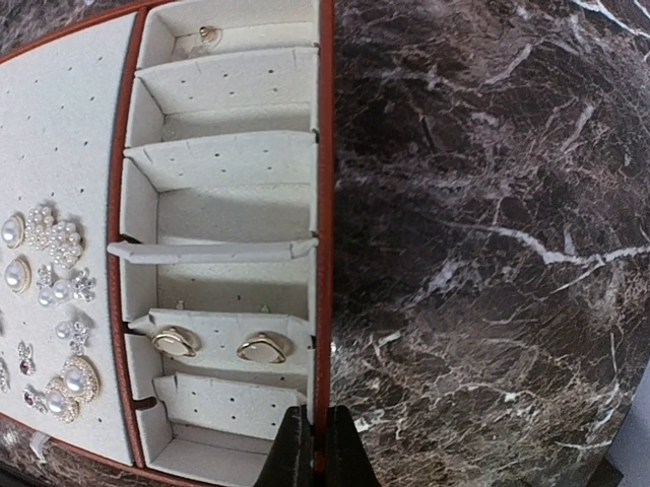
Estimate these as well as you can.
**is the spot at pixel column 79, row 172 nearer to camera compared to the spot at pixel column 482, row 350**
yes

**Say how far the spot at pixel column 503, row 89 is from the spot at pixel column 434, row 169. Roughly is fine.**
roughly 2 inches

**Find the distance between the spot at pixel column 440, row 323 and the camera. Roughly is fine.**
roughly 6 inches

